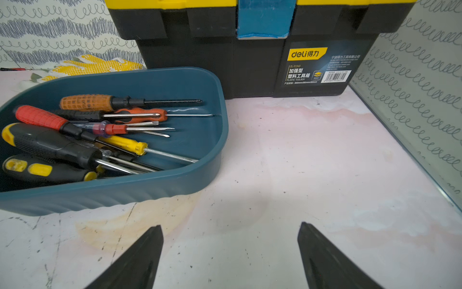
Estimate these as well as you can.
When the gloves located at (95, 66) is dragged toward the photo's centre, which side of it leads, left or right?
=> right
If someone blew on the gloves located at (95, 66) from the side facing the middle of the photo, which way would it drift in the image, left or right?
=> left
